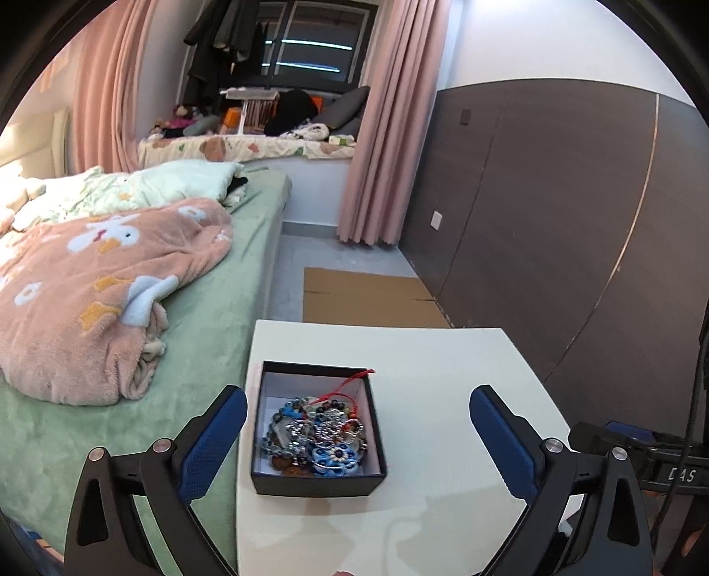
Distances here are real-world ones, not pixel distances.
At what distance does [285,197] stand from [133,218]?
937mm

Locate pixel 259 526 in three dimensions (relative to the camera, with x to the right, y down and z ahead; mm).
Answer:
(-81, 182, 163)

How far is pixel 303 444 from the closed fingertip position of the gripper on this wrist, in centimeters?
12.0

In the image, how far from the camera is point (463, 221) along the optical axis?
116.2 centimetres

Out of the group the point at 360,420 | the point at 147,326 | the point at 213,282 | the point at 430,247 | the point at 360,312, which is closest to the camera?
the point at 360,420

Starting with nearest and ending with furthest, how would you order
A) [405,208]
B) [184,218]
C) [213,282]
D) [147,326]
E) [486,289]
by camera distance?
[147,326] → [213,282] → [184,218] → [486,289] → [405,208]

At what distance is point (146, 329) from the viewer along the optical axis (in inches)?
11.11

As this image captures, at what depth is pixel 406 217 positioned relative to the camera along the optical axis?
1794 millimetres

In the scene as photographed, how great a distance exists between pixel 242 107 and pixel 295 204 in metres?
0.805

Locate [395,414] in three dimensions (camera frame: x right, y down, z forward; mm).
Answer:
(45, 123, 296)

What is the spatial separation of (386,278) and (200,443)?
58.44 inches

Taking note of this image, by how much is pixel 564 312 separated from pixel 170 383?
2.989ft

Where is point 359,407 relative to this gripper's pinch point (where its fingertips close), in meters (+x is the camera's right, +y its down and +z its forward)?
(0.003, 0.065, 0.130)

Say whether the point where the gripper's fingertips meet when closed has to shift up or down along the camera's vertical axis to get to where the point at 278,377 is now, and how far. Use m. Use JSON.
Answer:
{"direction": "down", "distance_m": 0.034}

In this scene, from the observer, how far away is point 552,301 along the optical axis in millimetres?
681

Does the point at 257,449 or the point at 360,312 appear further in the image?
the point at 360,312

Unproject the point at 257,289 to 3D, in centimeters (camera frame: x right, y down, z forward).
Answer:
(-18.2, -3.4, 48.0)

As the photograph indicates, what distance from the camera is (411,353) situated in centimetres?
38.7

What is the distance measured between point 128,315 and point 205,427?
31.0cm

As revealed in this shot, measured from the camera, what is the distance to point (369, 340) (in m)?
0.393

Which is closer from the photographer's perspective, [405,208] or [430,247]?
[430,247]

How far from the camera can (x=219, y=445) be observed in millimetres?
77

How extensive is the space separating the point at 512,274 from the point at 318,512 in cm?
94.5

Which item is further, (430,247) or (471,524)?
(430,247)

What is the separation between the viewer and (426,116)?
4.278ft

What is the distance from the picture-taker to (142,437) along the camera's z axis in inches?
7.45

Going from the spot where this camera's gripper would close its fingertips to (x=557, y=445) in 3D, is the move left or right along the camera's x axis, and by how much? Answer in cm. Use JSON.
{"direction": "right", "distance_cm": 6.2}
